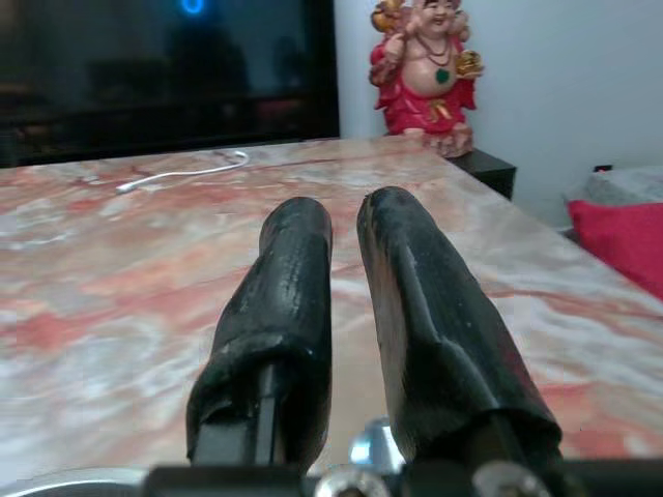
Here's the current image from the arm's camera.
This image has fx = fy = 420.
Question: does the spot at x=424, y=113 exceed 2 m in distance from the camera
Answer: no

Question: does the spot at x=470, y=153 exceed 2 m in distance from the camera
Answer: no

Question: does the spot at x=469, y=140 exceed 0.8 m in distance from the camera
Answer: yes

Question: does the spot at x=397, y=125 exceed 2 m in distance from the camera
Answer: no

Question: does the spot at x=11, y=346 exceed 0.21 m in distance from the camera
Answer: yes

